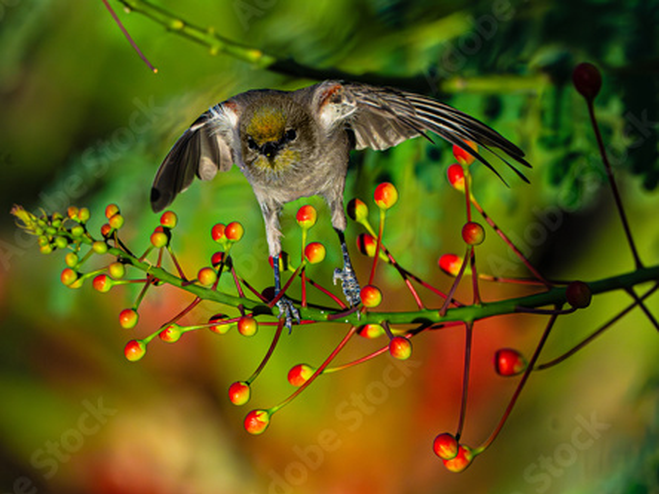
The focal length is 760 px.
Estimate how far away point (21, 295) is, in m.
0.245
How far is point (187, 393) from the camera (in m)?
0.251
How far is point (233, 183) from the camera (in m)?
0.223
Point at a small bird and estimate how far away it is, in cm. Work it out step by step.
Position in the image: (312, 152)
Endpoints: (155, 178), (499, 134)
Span in pixels = sqrt((499 - 155)^2 + (178 - 134)^2) = 347 px
Actual span ≈ 8.5 cm
Distance from the camera = focal length * actual span / span in pixels = 760 * 8.5 / 347 = 18.6 cm
